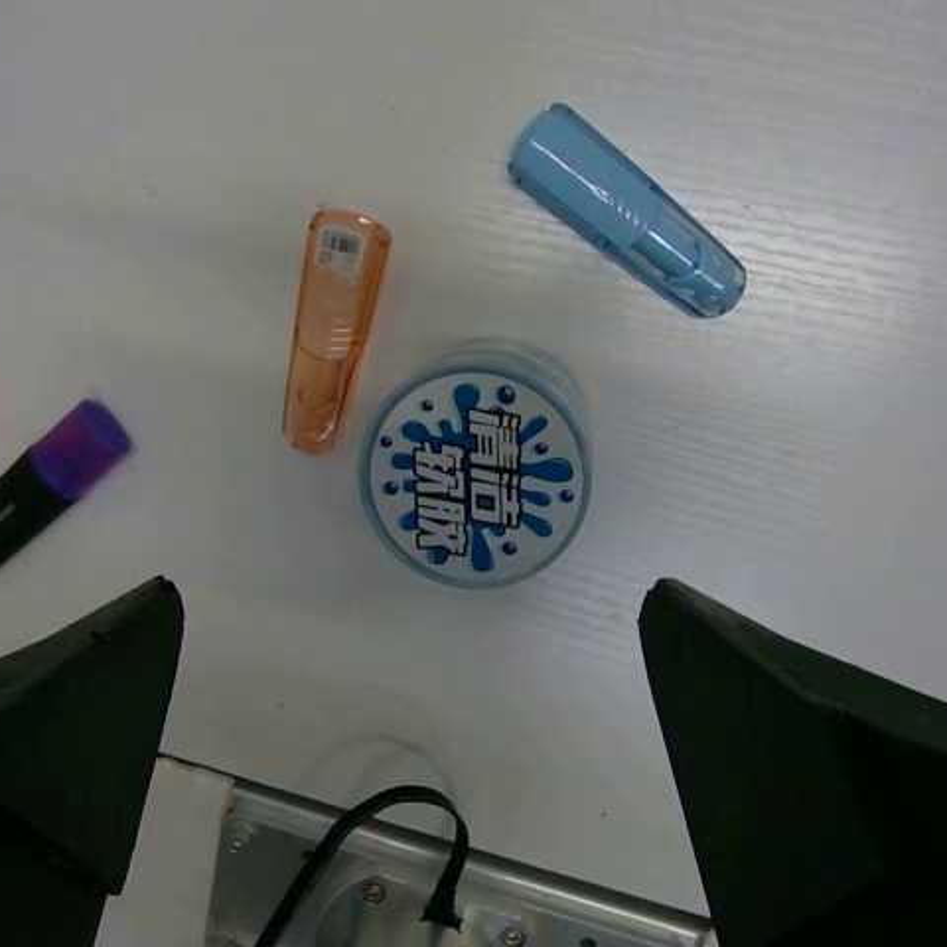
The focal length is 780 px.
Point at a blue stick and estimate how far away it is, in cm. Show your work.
Position in the image: (628, 214)
Edge pixels: (522, 130), (737, 302)
Apparent span = sqrt((737 - 522)^2 + (302 - 130)^2) = 275 px
Real span ≈ 8.5 cm
Distance from the camera = focal length * real span / apparent span = 780 * 8.5 / 275 = 24.1 cm
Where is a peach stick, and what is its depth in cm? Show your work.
Position in the image: (334, 332)
Edge pixels: (306, 452), (353, 214)
Apparent span = sqrt((353 - 306)^2 + (452 - 214)^2) = 243 px
Real span ≈ 8.4 cm
Distance from the camera = focal length * real span / apparent span = 780 * 8.4 / 243 = 27.0 cm
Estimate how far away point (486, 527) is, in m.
0.212
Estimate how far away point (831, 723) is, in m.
0.082
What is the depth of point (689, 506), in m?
0.269
